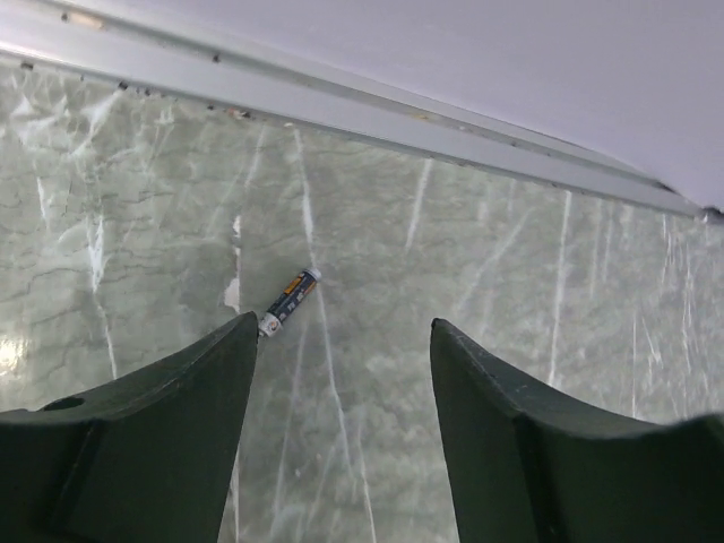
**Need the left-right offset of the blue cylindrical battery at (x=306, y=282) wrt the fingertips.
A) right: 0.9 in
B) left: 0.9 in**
B) left: 0.9 in

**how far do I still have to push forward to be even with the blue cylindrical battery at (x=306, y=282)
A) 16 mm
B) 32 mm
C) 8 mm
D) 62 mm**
D) 62 mm

